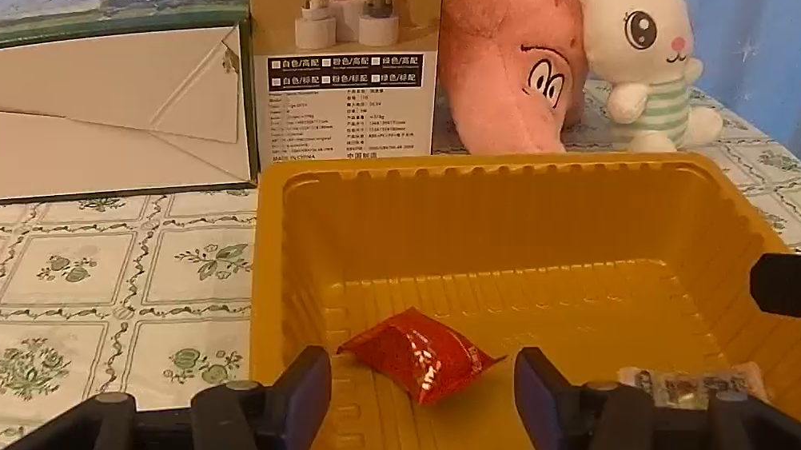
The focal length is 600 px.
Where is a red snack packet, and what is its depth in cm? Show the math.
Position in the image: (416, 349)
Edge pixels: (400, 386), (438, 321)
Apparent span = sqrt((438 - 400)^2 + (386 - 321)^2) = 75 px
Real span ≈ 3.4 cm
Distance from the camera = focal length * real span / apparent span = 600 * 3.4 / 75 = 27.2 cm
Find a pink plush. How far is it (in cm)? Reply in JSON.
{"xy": [513, 64], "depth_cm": 44.0}
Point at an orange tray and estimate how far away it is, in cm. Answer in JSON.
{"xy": [611, 262], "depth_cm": 36.4}
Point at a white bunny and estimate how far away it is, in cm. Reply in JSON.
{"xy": [638, 39], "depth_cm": 41.9}
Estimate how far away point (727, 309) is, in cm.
31.0
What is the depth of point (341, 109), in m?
0.427
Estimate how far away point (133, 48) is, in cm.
34.9
